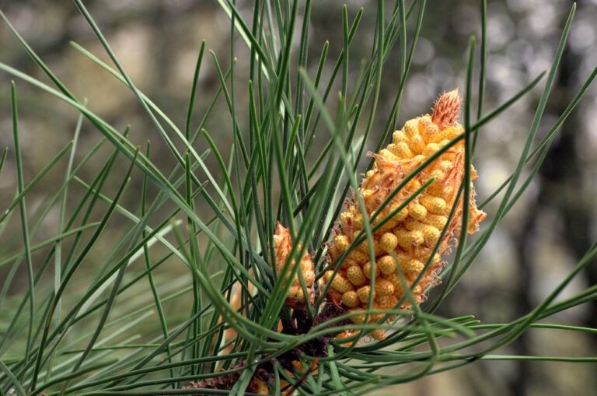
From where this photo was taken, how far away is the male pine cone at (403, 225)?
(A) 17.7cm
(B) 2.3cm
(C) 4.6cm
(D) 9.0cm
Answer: A
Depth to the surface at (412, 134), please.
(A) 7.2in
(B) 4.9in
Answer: A
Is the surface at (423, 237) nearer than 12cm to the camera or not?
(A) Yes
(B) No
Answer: B
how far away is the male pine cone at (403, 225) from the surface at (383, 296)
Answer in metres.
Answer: 0.015m.
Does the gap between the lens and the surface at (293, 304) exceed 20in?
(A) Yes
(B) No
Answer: B
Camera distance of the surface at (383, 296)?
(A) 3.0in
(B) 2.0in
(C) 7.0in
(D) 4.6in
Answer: C
